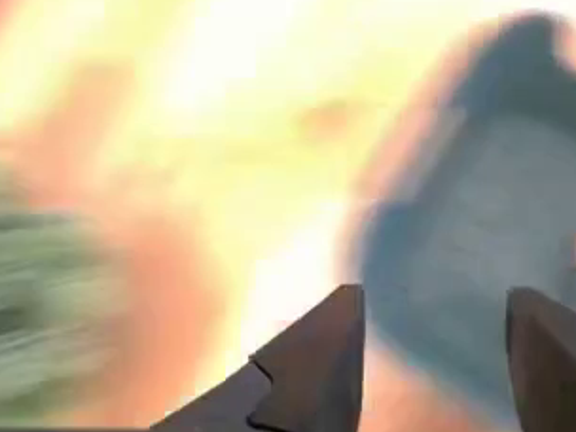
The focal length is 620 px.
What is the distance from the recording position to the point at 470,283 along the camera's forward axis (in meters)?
0.263

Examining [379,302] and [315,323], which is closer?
[315,323]

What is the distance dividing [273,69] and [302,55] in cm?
1.5

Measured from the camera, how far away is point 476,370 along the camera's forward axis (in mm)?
256

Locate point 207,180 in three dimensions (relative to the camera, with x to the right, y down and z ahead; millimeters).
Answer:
(-38, -17, 306)

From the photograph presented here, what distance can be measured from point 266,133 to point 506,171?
116 millimetres

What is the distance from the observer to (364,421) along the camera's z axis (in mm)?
269

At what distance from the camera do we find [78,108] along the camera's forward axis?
32.9 centimetres

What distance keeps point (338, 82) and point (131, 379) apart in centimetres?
17.1

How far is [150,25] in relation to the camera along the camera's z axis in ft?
1.073

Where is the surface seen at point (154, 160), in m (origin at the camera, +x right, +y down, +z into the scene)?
(-0.064, -0.027, 0.314)

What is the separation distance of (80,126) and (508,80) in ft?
0.692

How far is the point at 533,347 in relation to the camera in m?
0.085

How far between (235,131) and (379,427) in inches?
6.06

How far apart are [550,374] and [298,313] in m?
0.209

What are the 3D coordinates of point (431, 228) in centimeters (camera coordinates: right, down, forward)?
(6.4, 0.6, 26.9)

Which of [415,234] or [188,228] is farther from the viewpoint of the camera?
[188,228]

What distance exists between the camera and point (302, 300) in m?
0.285

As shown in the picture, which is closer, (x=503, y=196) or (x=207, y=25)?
(x=503, y=196)

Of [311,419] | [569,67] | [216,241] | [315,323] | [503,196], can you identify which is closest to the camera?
[311,419]

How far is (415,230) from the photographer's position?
0.269 metres

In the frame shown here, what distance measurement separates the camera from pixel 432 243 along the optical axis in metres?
0.269

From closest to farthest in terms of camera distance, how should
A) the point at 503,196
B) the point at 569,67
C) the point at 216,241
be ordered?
the point at 569,67
the point at 503,196
the point at 216,241
